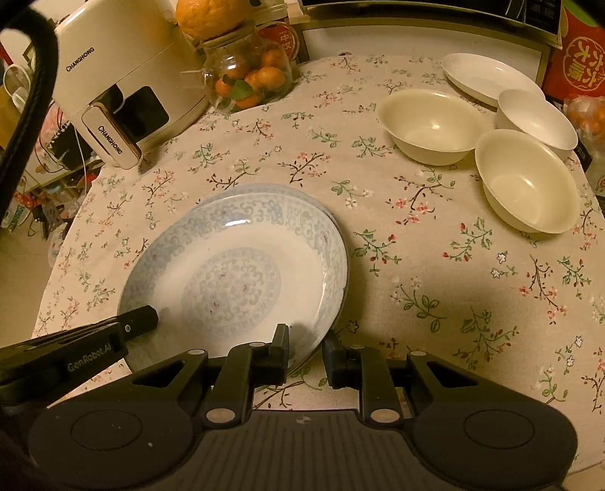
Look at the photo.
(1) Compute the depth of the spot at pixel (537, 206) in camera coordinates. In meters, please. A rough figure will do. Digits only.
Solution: 0.21
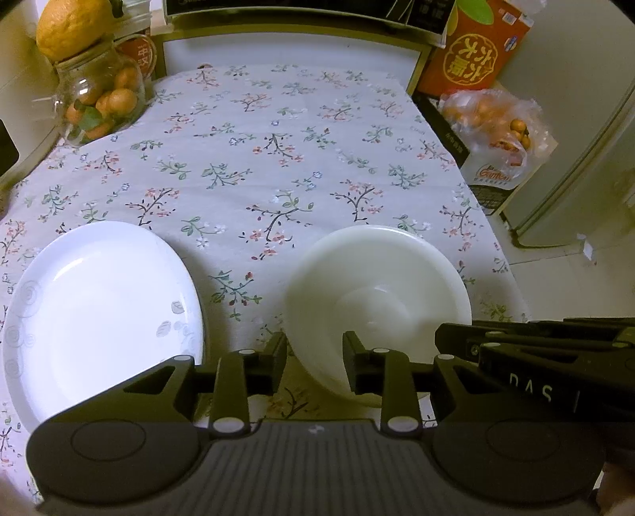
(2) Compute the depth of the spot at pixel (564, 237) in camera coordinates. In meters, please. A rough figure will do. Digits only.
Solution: 0.71
